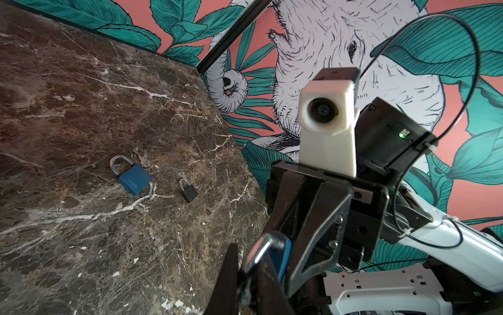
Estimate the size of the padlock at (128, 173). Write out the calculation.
True span ≈ 7.2 cm
Edge pixels: (112, 158), (144, 187)
Span in pixels = √((144 - 112)² + (187 - 158)²) = 43 px
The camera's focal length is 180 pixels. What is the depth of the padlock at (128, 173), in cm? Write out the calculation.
Depth = focal length · true span / span in pixels = 180 · 7.2 / 43 = 30.1 cm
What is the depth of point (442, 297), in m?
0.296
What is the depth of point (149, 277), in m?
0.276
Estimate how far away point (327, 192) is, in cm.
13.4
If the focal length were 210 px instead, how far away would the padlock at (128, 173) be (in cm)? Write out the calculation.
Depth = focal length · true span / span in pixels = 210 · 7.2 / 43 = 35.2 cm
